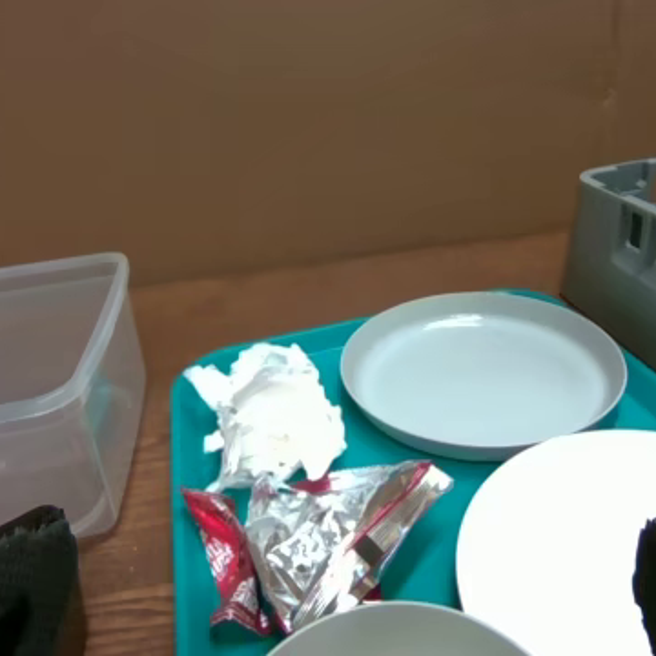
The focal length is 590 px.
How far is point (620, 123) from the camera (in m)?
0.598
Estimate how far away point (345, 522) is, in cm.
27.6
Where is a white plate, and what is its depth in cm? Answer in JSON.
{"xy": [483, 372], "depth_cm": 41.9}
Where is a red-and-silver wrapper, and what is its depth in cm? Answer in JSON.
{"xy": [328, 525], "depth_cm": 27.5}
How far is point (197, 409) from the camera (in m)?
0.408
